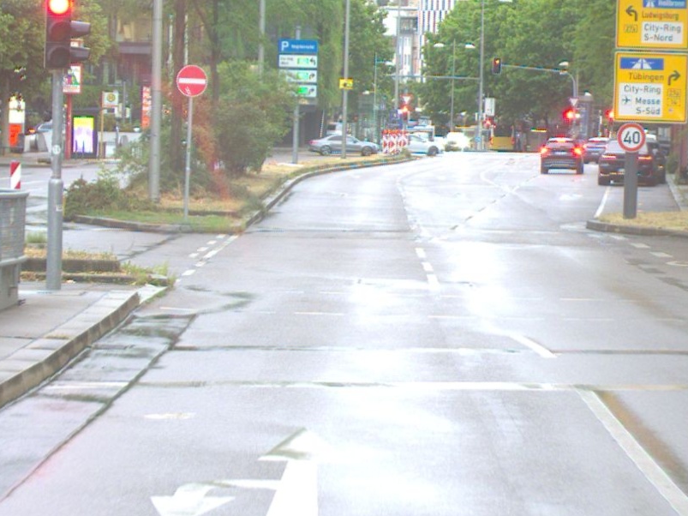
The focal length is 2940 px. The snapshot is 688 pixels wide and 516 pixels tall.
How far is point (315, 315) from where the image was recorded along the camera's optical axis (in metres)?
28.8

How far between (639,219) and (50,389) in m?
38.1

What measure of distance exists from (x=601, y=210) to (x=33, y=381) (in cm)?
4046

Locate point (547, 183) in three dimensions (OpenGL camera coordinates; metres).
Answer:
(4.14, 1.51, -59.68)

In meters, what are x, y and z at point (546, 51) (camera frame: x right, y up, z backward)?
(4.12, 4.18, -59.62)

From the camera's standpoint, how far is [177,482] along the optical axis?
14478 mm

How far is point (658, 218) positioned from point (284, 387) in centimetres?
3805

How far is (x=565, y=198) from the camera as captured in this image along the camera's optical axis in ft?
196

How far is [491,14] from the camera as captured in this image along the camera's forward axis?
59.4m

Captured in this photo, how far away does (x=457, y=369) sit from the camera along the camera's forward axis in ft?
72.3

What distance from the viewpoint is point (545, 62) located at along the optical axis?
5951 centimetres

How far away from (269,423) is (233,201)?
42.7 m

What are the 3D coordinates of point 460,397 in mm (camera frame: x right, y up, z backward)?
(781, -927, -19632)

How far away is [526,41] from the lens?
59656 millimetres

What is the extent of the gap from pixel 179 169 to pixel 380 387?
42054 mm

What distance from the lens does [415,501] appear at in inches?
554

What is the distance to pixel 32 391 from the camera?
19.7m
